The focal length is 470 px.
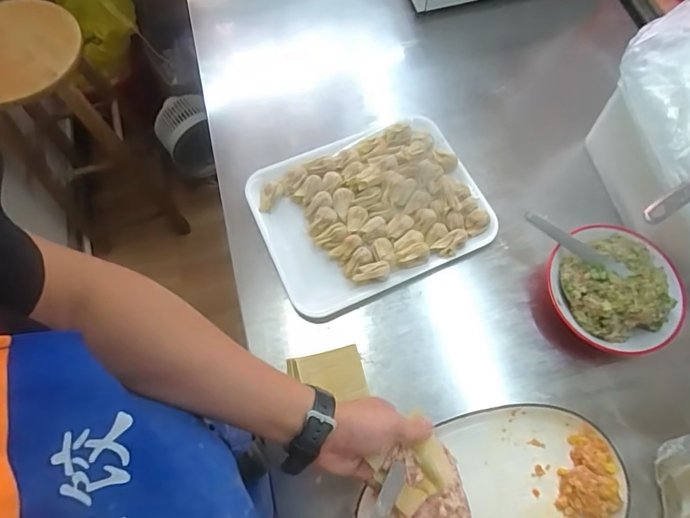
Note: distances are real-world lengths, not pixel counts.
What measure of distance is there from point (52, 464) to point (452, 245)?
1.707ft

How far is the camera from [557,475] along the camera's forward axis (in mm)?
558

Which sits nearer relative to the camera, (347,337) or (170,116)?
(347,337)

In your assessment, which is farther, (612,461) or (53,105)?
(53,105)

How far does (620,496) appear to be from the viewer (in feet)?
1.718

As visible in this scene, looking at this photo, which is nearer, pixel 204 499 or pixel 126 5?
pixel 204 499

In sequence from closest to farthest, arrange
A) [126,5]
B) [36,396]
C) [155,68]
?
[36,396], [126,5], [155,68]

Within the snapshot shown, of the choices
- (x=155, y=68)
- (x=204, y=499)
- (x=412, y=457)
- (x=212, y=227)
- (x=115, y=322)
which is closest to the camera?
(x=204, y=499)

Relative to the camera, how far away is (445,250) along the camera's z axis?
65.4 centimetres

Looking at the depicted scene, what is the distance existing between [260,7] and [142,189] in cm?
80.0

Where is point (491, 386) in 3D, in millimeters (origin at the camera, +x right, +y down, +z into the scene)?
(195, 169, 616)

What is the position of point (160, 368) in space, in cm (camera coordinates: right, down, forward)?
(-14.4, 8.5, 36.9)

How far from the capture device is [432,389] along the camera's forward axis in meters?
0.618

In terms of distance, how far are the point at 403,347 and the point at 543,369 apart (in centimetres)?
18.8

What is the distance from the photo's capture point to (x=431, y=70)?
828 millimetres

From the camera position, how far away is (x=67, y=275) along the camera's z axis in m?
0.337

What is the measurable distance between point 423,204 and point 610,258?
10.22 inches

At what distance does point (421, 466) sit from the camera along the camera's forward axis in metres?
0.456

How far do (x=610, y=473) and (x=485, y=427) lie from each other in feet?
0.476

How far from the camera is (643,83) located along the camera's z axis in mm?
551

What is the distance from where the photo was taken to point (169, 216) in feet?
5.496

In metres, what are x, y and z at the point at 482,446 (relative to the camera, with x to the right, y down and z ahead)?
(0.170, 0.232, 0.577)

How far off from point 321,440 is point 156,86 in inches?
52.40
